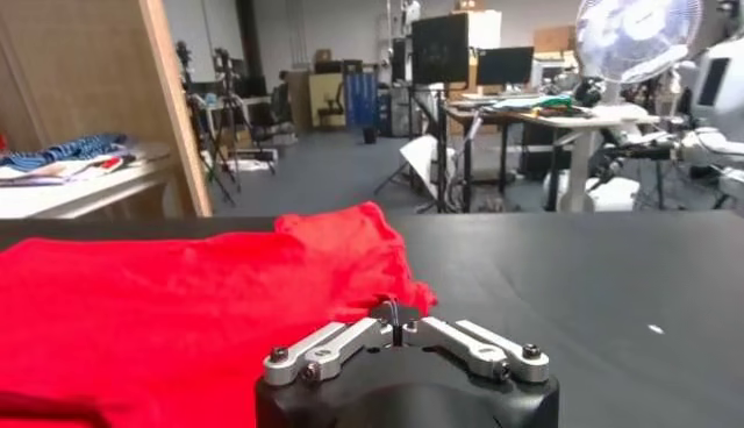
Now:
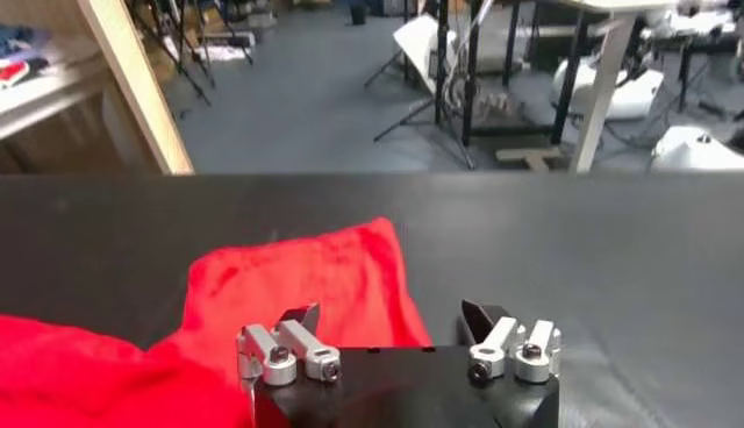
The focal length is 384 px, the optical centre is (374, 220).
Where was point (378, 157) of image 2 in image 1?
hidden
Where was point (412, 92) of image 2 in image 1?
[416, 198]
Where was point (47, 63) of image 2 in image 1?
[134, 158]
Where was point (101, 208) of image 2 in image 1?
[197, 233]
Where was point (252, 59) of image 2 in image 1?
[275, 170]
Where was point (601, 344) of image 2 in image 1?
[513, 283]
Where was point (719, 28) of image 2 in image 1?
[655, 139]
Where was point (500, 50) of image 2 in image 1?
[495, 164]
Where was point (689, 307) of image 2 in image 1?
[569, 268]
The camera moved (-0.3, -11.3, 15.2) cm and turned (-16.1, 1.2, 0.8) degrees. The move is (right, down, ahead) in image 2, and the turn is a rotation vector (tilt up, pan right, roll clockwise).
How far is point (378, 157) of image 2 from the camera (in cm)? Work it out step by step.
Match in image 1: hidden, so can't triangulate
Depth ≈ 207.1 cm
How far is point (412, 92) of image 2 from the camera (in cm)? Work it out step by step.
Match in image 1: (416, 198)
Lens distortion: small
Corrected for the turn = (416, 198) rotated by (16.1, -1.2, -0.8) degrees = (409, 85)
Disparity in y = 85 - 92 = -7 px, too small to triangulate
Depth ≈ 286.9 cm
